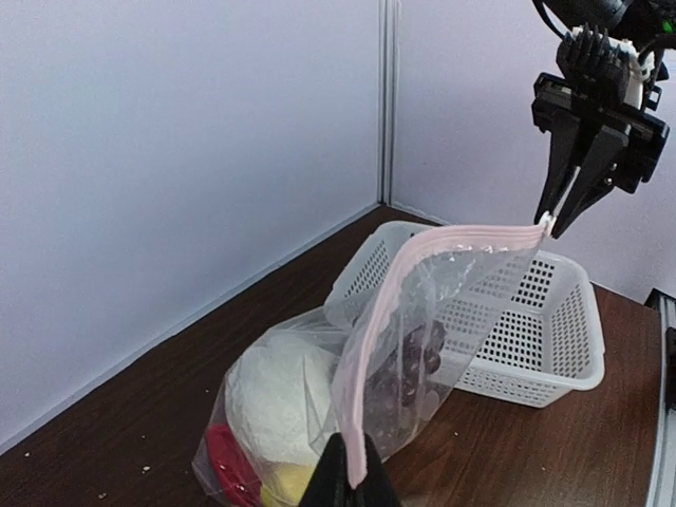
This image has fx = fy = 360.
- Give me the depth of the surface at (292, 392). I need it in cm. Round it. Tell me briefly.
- Somewhere near 22 centimetres.
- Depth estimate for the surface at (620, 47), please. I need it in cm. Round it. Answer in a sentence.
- The depth is 11 centimetres.
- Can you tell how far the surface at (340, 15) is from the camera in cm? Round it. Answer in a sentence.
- I'd estimate 59 centimetres.
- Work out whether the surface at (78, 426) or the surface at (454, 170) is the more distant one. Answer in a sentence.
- The surface at (454, 170) is the more distant one.
